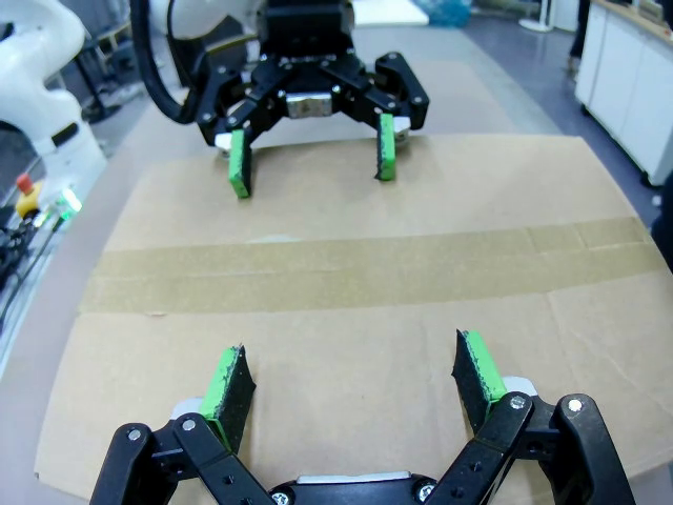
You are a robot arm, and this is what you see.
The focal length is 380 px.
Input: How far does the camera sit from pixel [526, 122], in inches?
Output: 78.3 inches
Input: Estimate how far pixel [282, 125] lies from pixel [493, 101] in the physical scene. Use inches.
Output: 12.5 inches
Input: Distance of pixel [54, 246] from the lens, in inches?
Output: 21.8 inches
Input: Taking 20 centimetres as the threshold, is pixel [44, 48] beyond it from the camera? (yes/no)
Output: yes
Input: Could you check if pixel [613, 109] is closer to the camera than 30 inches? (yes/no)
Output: no
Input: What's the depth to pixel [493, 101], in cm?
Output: 51.5 centimetres
